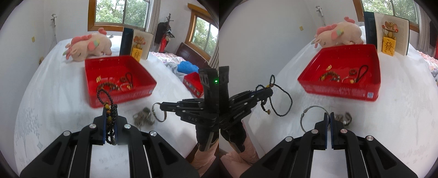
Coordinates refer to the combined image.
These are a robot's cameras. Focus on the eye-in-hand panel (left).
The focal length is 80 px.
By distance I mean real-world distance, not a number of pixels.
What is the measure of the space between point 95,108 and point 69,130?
113 millimetres

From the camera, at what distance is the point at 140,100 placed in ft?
1.006

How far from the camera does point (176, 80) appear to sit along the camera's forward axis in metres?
0.422

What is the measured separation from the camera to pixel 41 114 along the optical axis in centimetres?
23.2

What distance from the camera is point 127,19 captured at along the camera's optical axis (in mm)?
1499

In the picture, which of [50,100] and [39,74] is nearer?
[50,100]

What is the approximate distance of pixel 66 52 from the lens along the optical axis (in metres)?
0.397

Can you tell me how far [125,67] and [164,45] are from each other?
7.700 ft

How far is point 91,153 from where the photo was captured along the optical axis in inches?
6.95

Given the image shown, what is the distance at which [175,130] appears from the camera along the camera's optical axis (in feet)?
0.699

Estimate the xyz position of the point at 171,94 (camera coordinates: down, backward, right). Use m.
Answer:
(0.021, -0.337, 0.307)

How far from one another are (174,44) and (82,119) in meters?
3.112

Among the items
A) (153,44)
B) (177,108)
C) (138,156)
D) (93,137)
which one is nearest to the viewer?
(138,156)

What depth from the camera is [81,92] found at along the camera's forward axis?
31.4cm

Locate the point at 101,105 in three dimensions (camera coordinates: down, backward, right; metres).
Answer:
(0.047, -0.266, -0.027)

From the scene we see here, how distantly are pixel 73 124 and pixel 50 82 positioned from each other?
26.6 cm

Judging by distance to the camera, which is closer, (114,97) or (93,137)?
(93,137)
